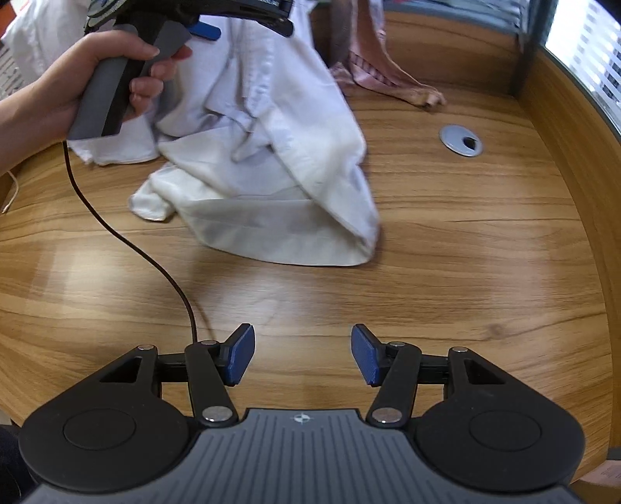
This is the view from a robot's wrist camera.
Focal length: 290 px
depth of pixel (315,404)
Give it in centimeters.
23.9 centimeters.
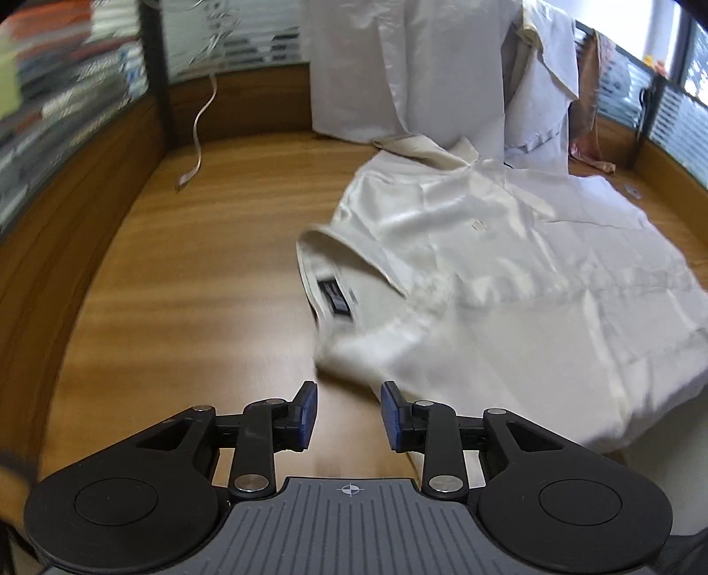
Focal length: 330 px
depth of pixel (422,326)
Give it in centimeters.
26.6 centimeters.
